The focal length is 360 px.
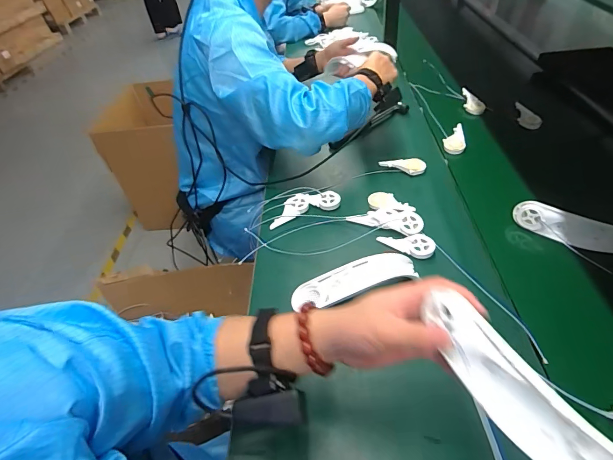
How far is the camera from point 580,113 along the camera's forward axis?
3.023 ft

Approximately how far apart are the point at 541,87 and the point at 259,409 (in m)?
1.152

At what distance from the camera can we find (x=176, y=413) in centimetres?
35.0

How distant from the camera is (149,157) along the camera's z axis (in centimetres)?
148.0

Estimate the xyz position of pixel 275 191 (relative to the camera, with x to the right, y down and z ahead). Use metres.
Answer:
(-0.066, -0.084, 0.775)

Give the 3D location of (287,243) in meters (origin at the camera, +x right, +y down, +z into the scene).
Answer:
(-0.035, 0.025, 0.653)

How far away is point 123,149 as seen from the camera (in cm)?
147.1

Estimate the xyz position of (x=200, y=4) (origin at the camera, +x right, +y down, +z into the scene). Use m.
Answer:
(-0.214, -0.454, 0.725)

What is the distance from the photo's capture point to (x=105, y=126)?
1425mm

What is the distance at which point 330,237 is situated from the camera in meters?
0.645

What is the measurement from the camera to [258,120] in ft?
2.264

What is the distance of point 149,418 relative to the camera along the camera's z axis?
0.315 meters

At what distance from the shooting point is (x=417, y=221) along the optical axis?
62.0 cm

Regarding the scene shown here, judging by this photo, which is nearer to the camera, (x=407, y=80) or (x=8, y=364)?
(x=8, y=364)

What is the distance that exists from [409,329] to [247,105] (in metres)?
0.535

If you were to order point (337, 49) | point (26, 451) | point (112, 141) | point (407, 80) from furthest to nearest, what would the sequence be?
point (112, 141) > point (407, 80) > point (337, 49) > point (26, 451)

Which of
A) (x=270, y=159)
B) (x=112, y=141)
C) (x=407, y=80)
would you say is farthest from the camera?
(x=112, y=141)

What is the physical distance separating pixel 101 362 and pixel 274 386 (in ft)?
0.507

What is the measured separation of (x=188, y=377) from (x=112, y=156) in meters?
1.399

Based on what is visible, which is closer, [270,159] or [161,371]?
[161,371]

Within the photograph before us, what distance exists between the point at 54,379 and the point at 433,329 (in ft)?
0.896

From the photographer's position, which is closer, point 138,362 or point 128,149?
point 138,362

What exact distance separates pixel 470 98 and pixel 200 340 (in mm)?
887
